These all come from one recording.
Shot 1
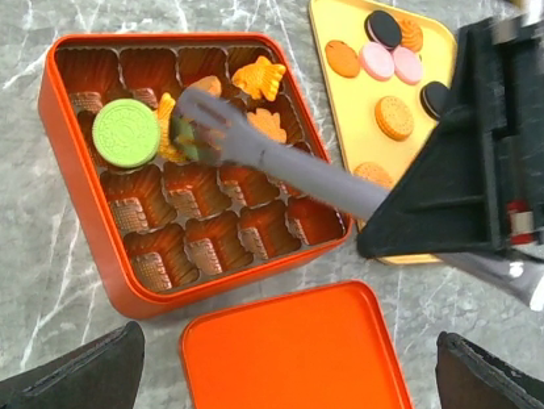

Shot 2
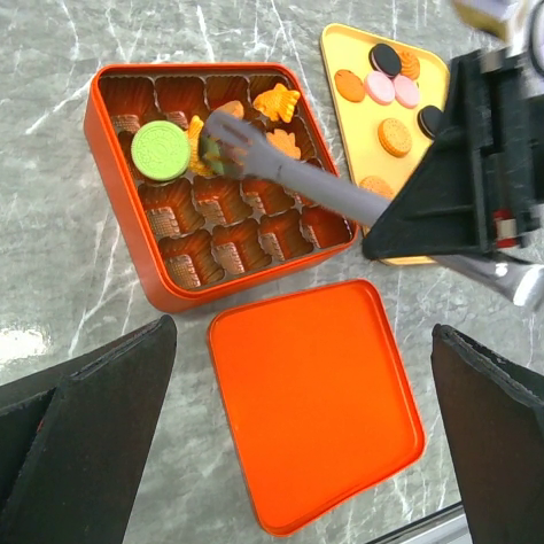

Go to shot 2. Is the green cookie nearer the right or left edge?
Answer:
left
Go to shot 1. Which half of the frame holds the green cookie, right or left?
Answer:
left
